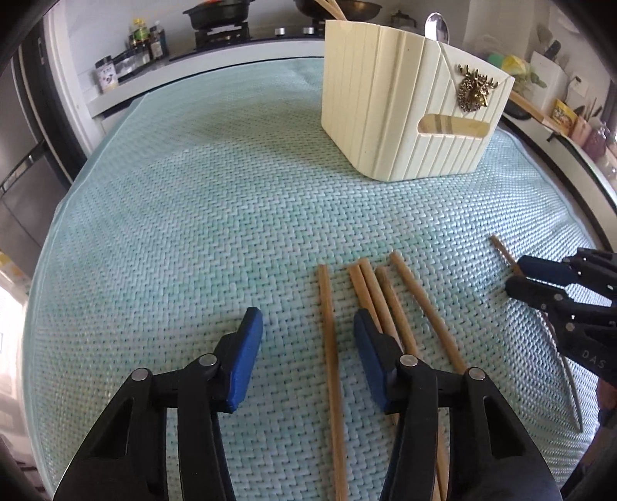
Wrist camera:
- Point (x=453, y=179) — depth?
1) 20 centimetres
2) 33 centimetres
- 1
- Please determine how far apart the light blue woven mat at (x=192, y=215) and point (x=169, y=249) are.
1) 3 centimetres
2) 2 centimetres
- 1
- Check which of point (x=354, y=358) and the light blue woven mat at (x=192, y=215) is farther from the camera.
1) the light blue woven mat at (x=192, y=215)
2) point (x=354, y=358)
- 1
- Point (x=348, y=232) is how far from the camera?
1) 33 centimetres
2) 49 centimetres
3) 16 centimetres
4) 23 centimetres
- 3
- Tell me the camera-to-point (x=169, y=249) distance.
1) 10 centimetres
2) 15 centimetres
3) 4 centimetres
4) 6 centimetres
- 2
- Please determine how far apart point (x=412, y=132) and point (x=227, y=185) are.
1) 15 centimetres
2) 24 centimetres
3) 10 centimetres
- 1
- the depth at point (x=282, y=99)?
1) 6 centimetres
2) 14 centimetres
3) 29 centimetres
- 3
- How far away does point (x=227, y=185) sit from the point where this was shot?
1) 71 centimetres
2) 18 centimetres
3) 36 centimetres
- 2
